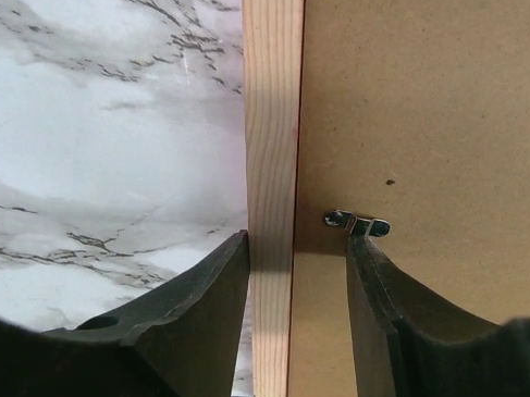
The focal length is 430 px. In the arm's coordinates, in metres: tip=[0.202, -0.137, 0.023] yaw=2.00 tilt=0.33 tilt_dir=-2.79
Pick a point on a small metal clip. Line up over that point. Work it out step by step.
Small metal clip: pixel (364, 226)
Going straight down, the gripper lands at: (301, 231)
Gap right in the picture ≈ 0.023 m
Gap up in the picture ≈ 0.002 m
Picture right, in the arm's axes = (cos(yaw), sin(yaw)) = (cos(2.00), sin(2.00)) = (-0.416, 0.909)
Picture up, in the arm's axes = (-sin(yaw), cos(yaw)) = (-0.909, -0.416)
Move = gap right × picture right + gap up × picture up = 0.023 × (-0.416, 0.909) + 0.002 × (-0.909, -0.416) = (-0.011, 0.020) m
New position = tip + move = (0.202, -0.137) + (-0.011, 0.020) = (0.191, -0.117) m
Distance to move = √((-0.011)² + 0.020²) = 0.023 m
Already lined up (within 0.02 m)? 0.023 ≥ 0.02, so no
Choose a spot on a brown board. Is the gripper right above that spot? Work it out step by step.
Brown board: pixel (482, 114)
Going straight down, the gripper lands at: (301, 231)
Gap right in the picture ≈ 0.059 m
Gap up in the picture ≈ 0.045 m
Picture right, in the arm's axes = (cos(yaw), sin(yaw)) = (cos(2.00), sin(2.00)) = (-0.416, 0.909)
Picture up, in the arm's axes = (-sin(yaw), cos(yaw)) = (-0.909, -0.416)
Move = gap right × picture right + gap up × picture up = 0.059 × (-0.416, 0.909) + 0.045 × (-0.909, -0.416) = (-0.065, 0.035) m
New position = tip + move = (0.202, -0.137) + (-0.065, 0.035) = (0.137, -0.102) m
Distance to move = √((-0.065)² + 0.035²) = 0.074 m
Lined up (within 0.02 m)? 0.074 ≥ 0.02, so no
